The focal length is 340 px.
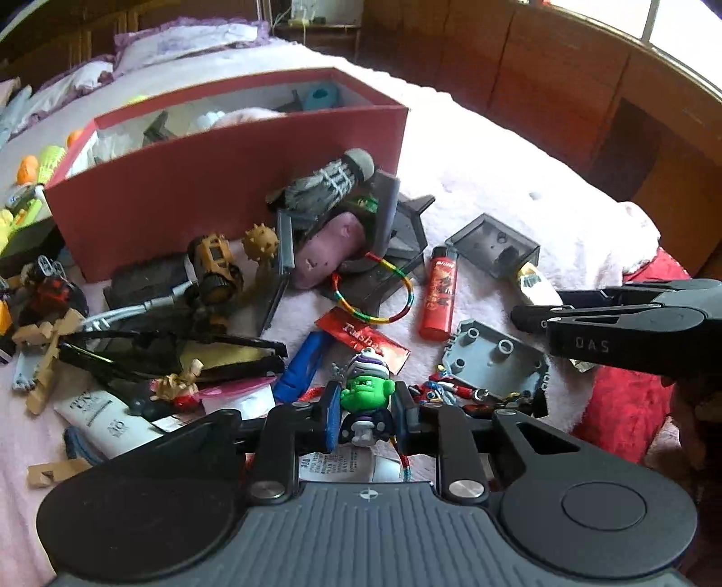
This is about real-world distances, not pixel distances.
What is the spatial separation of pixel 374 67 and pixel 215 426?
2.076 meters

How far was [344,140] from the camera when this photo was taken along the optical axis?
0.222 metres

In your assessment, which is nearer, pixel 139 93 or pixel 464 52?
pixel 139 93

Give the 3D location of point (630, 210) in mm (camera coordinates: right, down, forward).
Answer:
(384, -147, 371)

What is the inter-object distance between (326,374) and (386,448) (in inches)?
2.11

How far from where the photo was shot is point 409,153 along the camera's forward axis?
0.371m

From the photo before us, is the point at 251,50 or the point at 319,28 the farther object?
the point at 319,28

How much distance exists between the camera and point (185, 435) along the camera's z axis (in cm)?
7.5

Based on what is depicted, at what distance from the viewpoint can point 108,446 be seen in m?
0.115

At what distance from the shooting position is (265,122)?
18.6 centimetres

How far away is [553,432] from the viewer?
77 millimetres

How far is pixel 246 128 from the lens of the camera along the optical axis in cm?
18.2

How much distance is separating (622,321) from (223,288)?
19.6 cm

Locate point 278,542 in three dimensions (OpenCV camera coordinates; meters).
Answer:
(-0.015, 0.038, 0.045)

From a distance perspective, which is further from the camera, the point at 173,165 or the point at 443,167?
the point at 443,167

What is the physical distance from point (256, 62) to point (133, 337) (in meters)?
0.986

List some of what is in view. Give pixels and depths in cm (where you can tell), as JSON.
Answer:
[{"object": "rainbow bracelet", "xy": [375, 289]}, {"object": "white tube", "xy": [104, 416], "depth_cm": 12.8}, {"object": "red packet", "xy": [366, 339], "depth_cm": 19.2}, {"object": "red open box", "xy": [226, 181], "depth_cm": 20.4}, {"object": "grey brick plate", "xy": [492, 357], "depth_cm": 19.9}, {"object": "red lighter", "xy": [439, 294], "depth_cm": 21.8}]

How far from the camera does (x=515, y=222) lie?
11.78 inches
